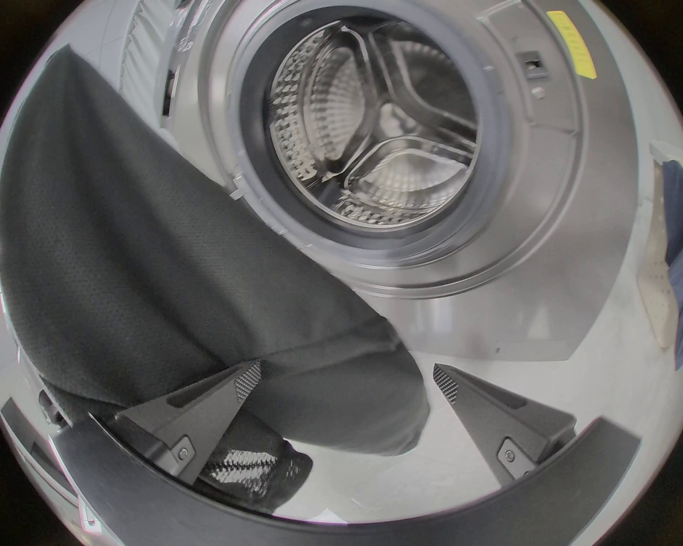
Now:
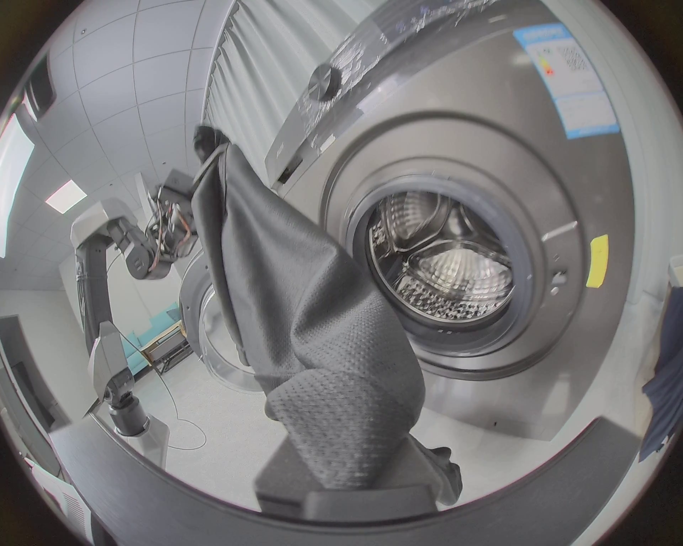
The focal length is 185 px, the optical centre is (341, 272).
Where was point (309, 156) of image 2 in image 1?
[182, 64]
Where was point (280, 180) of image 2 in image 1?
[167, 114]
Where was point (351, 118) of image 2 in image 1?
out of view
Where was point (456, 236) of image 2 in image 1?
[394, 136]
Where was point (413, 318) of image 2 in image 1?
[355, 234]
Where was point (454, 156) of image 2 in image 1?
out of view
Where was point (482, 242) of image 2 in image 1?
[426, 135]
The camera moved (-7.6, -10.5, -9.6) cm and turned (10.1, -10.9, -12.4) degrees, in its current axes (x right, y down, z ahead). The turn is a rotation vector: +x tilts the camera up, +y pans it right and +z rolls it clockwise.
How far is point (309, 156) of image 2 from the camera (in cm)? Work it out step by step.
Match in image 1: (182, 64)
Lens distortion: too large to triangulate
Estimated depth ≈ 29.7 cm
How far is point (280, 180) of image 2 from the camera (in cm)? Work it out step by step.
Match in image 1: (167, 114)
Lens distortion: too large to triangulate
Estimated depth ≈ 40.5 cm
